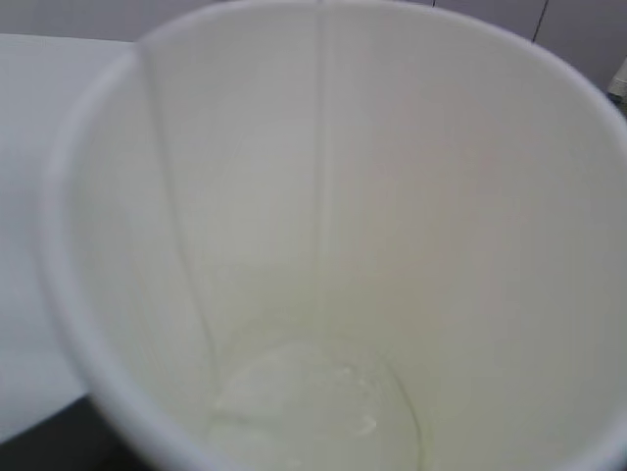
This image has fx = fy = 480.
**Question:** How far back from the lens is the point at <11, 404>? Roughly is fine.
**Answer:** 19 centimetres.

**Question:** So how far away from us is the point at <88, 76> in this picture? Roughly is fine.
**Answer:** 39 centimetres.

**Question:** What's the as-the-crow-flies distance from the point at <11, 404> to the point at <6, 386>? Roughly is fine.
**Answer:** 1 centimetre.

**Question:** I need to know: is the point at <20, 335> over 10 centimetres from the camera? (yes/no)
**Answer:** Yes.

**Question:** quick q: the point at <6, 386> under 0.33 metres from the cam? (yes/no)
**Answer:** Yes.

